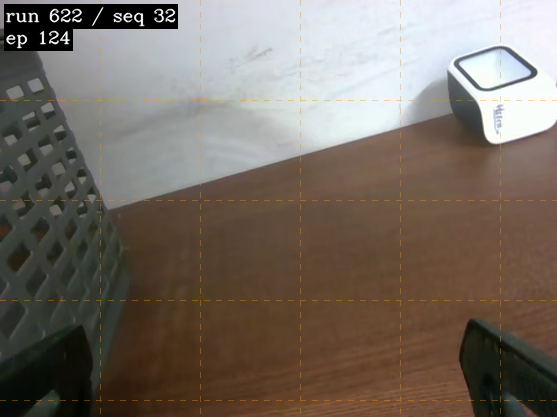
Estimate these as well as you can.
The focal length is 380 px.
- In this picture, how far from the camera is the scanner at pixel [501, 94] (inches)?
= 17.4
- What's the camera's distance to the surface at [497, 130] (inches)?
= 18.0
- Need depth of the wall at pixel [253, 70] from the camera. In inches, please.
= 22.4
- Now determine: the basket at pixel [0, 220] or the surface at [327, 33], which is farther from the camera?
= surface at [327, 33]
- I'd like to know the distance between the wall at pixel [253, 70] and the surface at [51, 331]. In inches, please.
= 17.2
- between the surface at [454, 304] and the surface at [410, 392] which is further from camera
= surface at [454, 304]
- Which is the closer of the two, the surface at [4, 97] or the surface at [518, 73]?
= surface at [4, 97]
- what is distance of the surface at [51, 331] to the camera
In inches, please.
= 11.3
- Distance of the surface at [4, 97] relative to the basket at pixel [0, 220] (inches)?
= 4.0
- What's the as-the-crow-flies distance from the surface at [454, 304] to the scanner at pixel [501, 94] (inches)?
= 11.4
